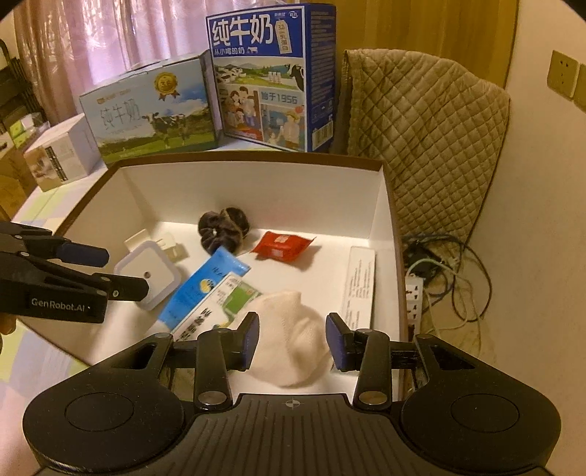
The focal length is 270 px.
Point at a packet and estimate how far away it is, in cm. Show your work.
Location: (284, 248)
Edge pixels: (278, 260), (285, 234)
Size in pixels = sqrt((285 - 278)^2 + (260 - 234)^2) = 27 px
Physical size: about 3.2 cm
Depth = focal length * physical size / size in pixels = 270 * 3.2 / 27 = 32.0 cm
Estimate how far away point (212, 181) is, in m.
0.312
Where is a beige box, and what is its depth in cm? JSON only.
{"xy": [72, 146], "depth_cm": 44.2}
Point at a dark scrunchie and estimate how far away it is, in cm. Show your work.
Location: (224, 229)
Edge pixels: (201, 236), (249, 226)
Size in pixels = sqrt((249 - 201)^2 + (236 - 226)^2) = 49 px
Physical size: about 6.2 cm
Depth = focal length * physical size / size in pixels = 270 * 6.2 / 49 = 34.2 cm
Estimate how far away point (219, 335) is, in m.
0.095
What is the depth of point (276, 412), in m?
0.053
